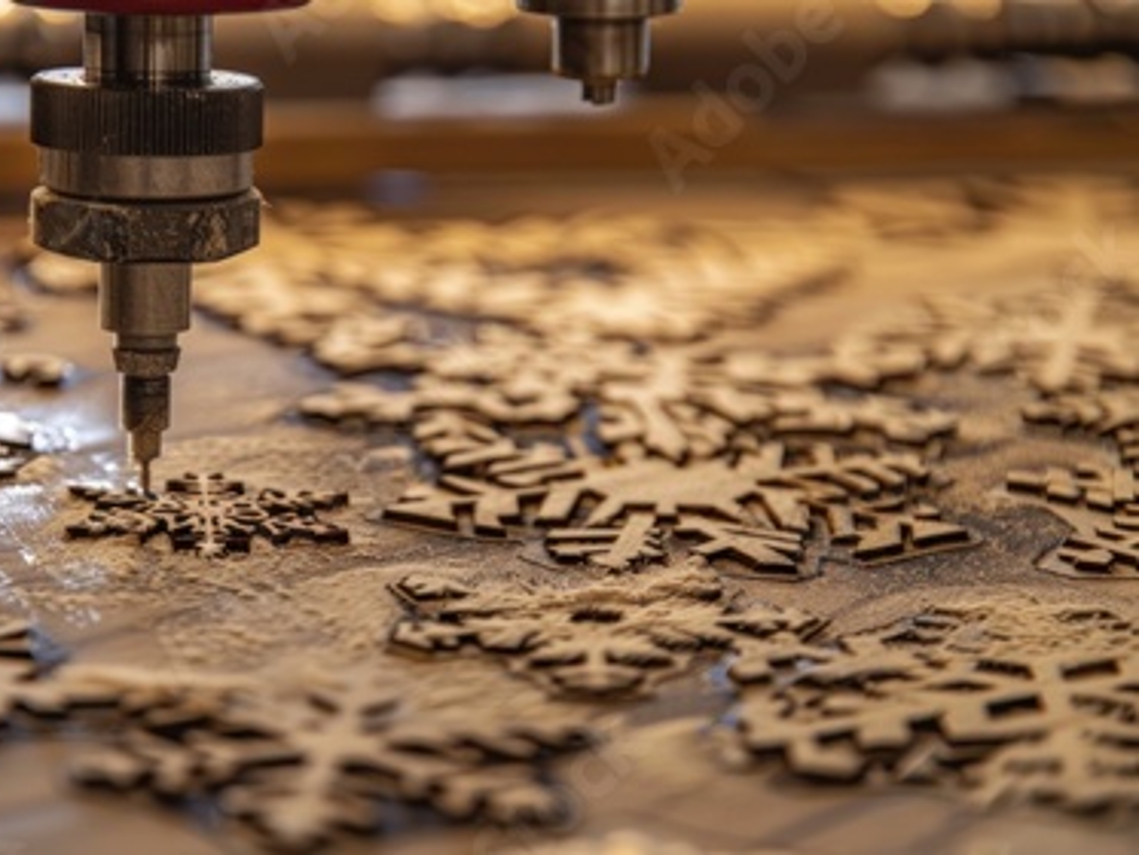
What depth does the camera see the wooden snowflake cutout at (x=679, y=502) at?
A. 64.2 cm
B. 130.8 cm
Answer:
A.
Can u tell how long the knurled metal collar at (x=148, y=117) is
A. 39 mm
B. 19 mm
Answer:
A.
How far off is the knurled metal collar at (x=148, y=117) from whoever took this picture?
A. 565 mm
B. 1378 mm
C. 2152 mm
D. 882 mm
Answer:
A.
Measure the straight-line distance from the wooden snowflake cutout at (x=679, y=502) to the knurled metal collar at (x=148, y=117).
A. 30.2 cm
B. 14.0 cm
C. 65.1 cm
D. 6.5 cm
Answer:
B.
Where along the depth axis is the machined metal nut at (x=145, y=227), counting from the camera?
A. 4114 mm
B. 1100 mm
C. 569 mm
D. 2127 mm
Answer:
C.
